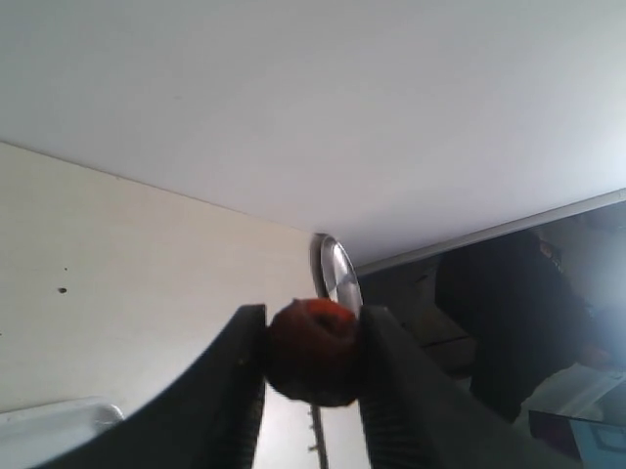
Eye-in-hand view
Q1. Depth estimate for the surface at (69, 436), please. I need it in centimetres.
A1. The surface at (69, 436) sits about 33 centimetres away.

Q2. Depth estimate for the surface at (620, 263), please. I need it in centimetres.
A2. The surface at (620, 263) sits about 170 centimetres away.

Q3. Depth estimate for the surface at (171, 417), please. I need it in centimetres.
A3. The surface at (171, 417) sits about 7 centimetres away.

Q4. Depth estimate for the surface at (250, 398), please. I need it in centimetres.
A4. The surface at (250, 398) sits about 10 centimetres away.

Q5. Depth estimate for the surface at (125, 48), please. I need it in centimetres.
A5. The surface at (125, 48) sits about 30 centimetres away.

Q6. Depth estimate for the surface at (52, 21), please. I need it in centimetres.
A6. The surface at (52, 21) sits about 26 centimetres away.

